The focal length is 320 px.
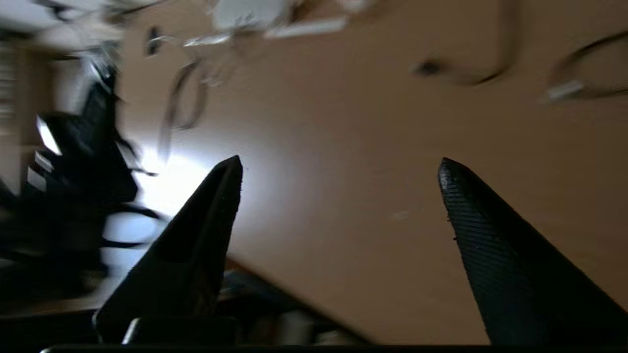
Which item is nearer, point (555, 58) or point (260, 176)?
point (555, 58)

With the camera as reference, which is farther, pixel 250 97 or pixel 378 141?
pixel 250 97

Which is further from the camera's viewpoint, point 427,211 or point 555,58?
point 427,211

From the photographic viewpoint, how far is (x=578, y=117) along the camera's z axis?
290mm

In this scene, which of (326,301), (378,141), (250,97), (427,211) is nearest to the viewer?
(427,211)

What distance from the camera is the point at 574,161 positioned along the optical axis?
0.956ft

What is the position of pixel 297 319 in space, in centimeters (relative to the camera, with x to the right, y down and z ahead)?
(-3.3, 26.4, 58.3)

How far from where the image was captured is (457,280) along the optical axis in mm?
359

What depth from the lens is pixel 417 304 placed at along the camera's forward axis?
0.390m

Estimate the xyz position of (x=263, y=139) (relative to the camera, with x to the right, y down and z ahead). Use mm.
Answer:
(-96, -70, 589)

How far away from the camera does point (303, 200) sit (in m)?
0.520

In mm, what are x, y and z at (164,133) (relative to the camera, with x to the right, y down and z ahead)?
(-413, -120, 866)

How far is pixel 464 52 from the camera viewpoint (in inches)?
14.03

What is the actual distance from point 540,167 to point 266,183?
0.414 metres

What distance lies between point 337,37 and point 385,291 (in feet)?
1.220

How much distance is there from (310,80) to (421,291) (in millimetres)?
350

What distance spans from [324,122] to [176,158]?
49.8 centimetres

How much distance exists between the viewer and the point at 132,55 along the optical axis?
103.0 cm

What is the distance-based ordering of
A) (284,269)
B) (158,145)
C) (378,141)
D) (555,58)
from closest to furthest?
(555,58) < (378,141) < (284,269) < (158,145)

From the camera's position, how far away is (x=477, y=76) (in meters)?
0.348

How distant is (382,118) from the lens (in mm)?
424

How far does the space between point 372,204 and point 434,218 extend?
8.6 centimetres

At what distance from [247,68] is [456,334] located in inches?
21.95
